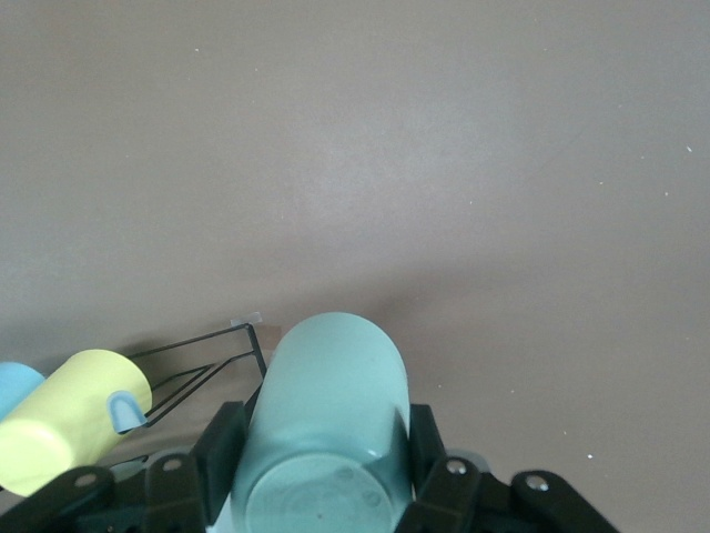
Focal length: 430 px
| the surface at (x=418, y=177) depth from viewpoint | 39.1 cm |
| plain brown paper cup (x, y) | not in this picture |
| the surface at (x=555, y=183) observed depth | 38.6 cm |
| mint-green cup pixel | (x=327, y=412) |
